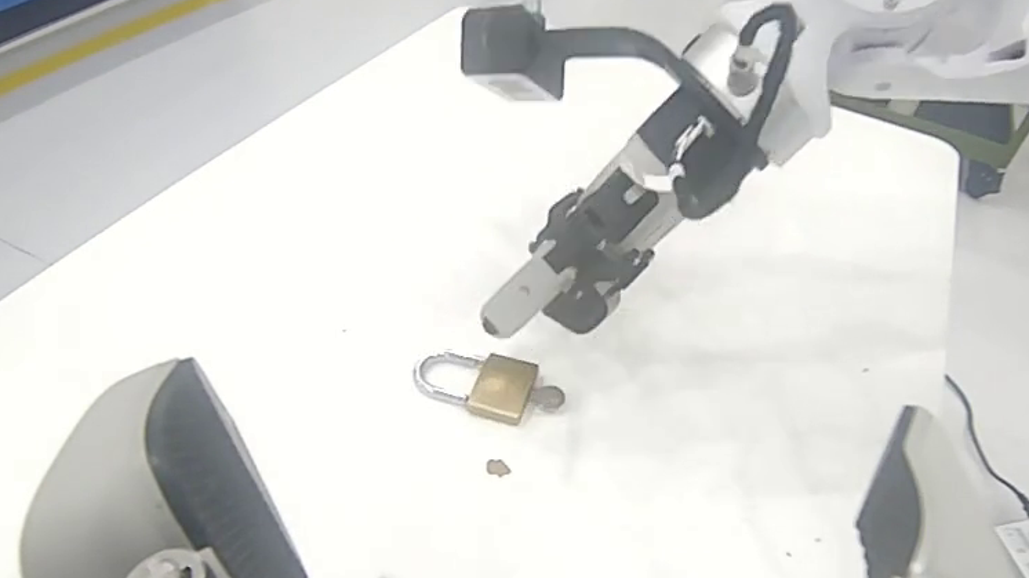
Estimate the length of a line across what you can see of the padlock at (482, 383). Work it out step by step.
True size: about 9.6 cm
Endpoints: (416, 367), (563, 404)
Size in pixels = sqrt((563 - 416)^2 + (404 - 367)^2) = 152 px
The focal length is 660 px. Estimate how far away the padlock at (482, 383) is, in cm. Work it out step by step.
Depth = focal length * true size / size in pixels = 660 * 9.6 / 152 = 41.7 cm
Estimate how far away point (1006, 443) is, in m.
1.234
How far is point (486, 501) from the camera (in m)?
0.358
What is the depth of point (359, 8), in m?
2.183
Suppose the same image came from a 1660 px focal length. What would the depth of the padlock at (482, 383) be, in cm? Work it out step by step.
Depth = focal length * true size / size in pixels = 1660 * 9.6 / 152 = 104.8 cm
